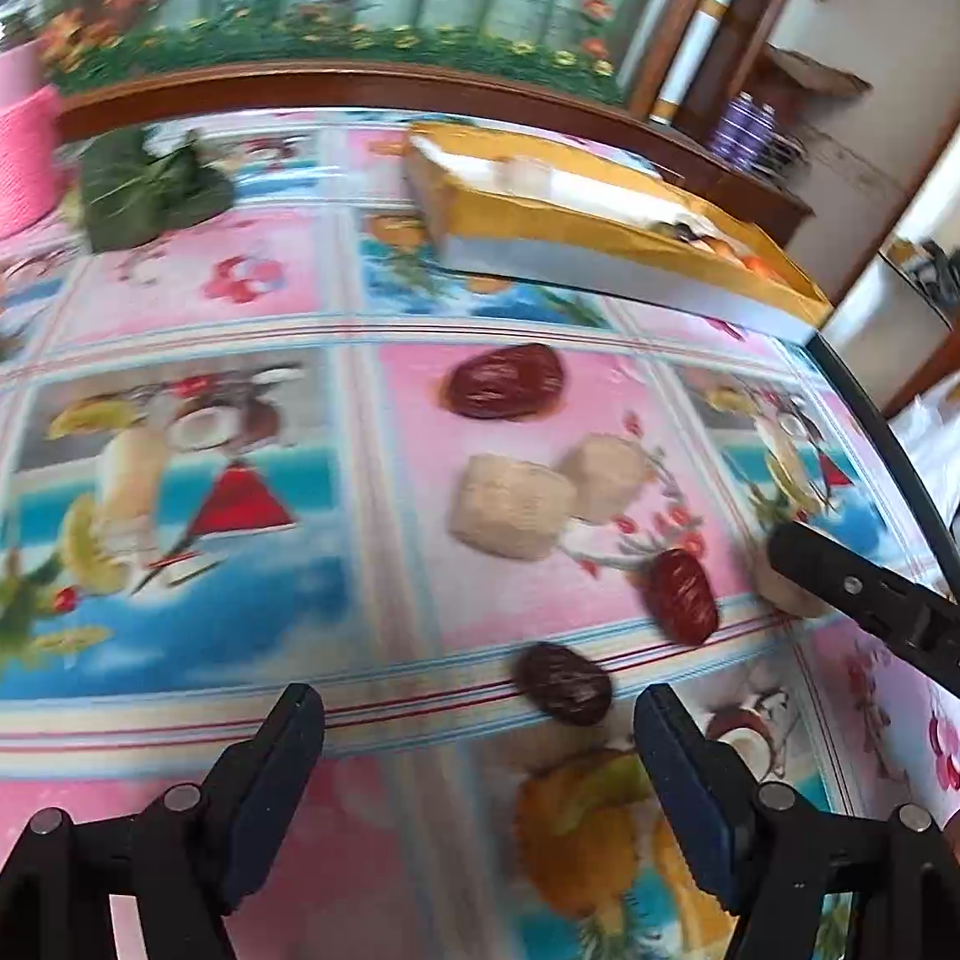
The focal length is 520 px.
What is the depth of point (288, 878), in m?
0.10
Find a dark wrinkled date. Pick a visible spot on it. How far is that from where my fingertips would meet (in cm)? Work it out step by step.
Where the fingertips would meet: at (478, 686), depth: about 13.1 cm
Dark wrinkled date: at (564, 682), depth: about 14.2 cm
Ahead = object depth - fingertip depth = 14.2 - 13.1 = 1.1 cm
Right of the fingertips: about 2.4 cm
Down from the fingertips: about 0.2 cm
Straight-line distance = sqrt(ahead^2 + right^2 + down^2) = sqrt(1.1^2 + 2.4^2 + 0.2^2) = 2.6 cm
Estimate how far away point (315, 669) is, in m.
0.13
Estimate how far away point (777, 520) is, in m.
0.20
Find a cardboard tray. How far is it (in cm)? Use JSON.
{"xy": [480, 229], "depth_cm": 21.2}
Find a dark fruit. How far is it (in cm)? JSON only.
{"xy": [682, 602], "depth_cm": 15.7}
